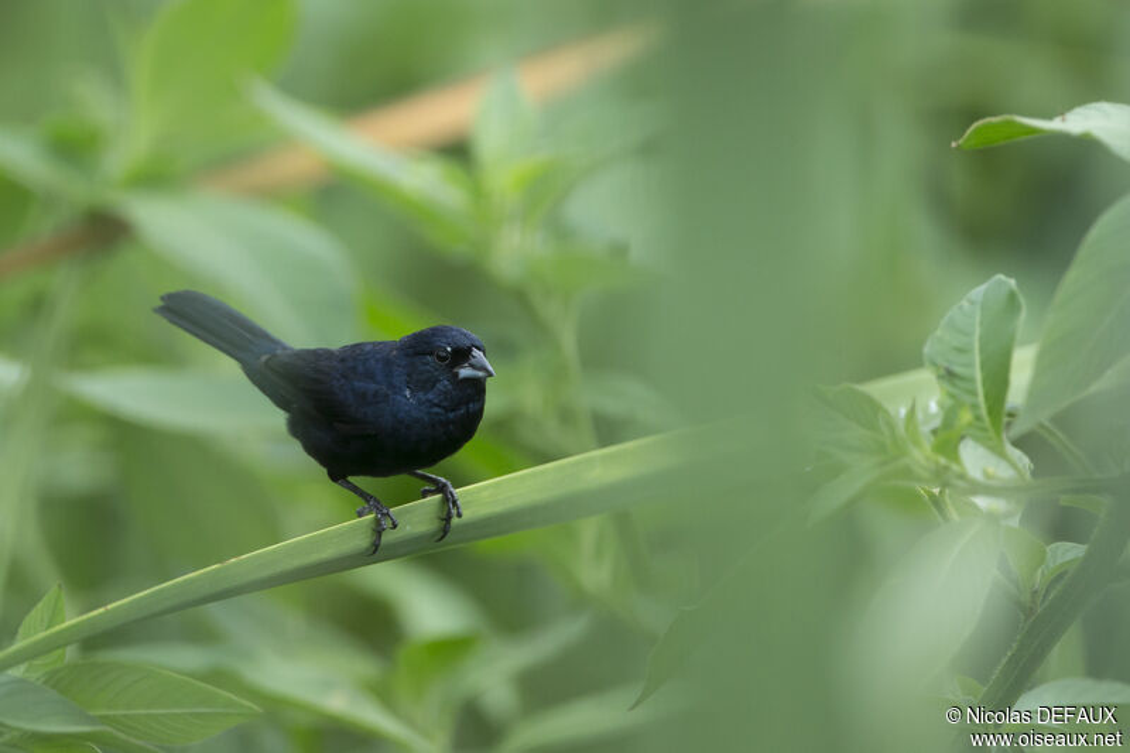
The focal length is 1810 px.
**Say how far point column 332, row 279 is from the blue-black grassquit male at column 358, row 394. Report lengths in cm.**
About 24.0 centimetres.

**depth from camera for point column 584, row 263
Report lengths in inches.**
26.6 inches from the camera.

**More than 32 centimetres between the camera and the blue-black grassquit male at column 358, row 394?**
Yes

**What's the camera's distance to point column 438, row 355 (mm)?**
494 millimetres or so.

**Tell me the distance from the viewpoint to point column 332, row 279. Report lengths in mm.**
Depth: 736 millimetres.

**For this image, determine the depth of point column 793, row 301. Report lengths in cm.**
Looks like 29.2 centimetres.

